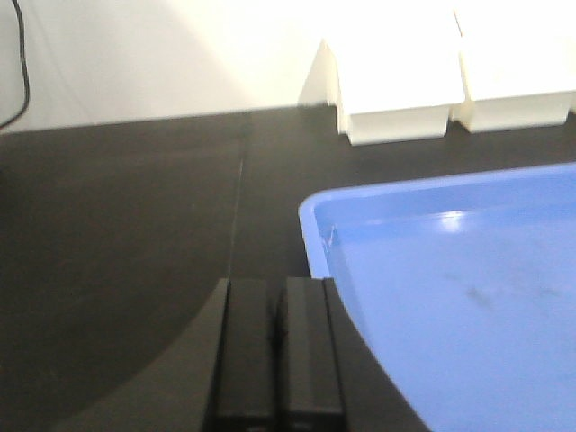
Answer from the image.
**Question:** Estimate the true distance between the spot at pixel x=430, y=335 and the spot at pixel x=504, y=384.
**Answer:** approx. 0.054 m

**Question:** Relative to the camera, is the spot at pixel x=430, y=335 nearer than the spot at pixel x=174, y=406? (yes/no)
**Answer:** no

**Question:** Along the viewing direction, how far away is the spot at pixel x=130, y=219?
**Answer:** approx. 0.506 m

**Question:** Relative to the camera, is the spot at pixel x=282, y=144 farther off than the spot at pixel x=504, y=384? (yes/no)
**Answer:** yes

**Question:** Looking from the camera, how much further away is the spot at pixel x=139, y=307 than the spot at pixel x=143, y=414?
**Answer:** approx. 0.312 m

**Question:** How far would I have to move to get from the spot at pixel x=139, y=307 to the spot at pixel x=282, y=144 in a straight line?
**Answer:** approx. 0.346 m

